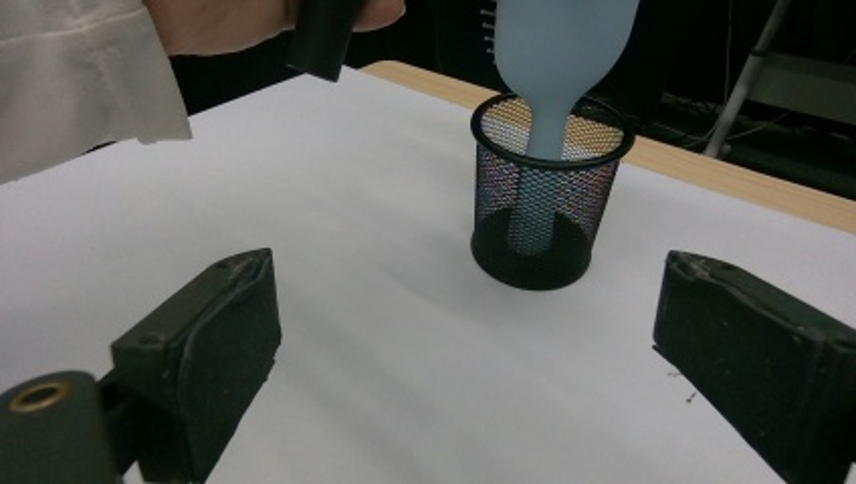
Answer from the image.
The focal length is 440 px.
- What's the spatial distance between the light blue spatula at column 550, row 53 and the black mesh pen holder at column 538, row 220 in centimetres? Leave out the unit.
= 8.7
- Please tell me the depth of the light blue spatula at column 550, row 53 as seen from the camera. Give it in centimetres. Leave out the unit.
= 20.4
